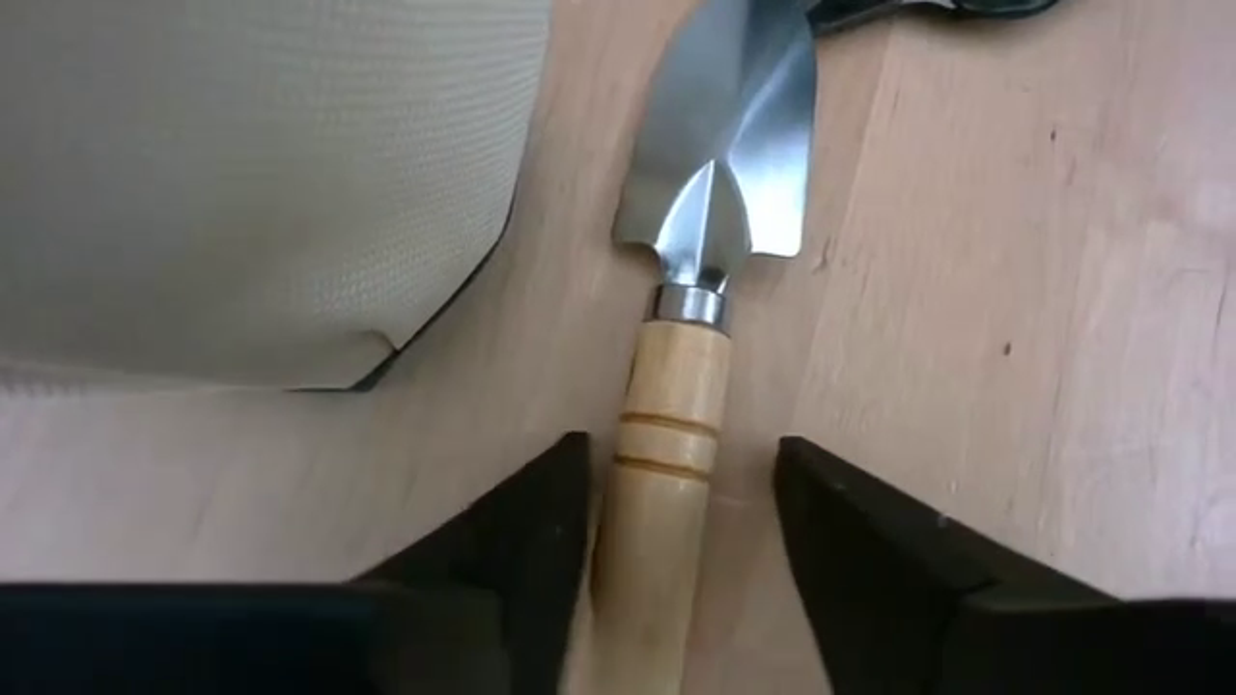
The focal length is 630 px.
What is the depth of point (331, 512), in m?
0.103
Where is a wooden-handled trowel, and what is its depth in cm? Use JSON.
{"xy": [715, 192], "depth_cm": 10.5}
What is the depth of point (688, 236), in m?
0.105
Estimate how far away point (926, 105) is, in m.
0.115
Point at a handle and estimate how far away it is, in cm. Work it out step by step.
Position in the image: (649, 537)
Opposite edges: (604, 502), (704, 517)
Apparent size = √((704 − 604)² + (517 − 502)²) = 101 px
True size ≈ 1.6 cm
Distance from the camera = focal length × true size ÷ apparent size = 630 × 1.6 ÷ 101 = 10.0 cm
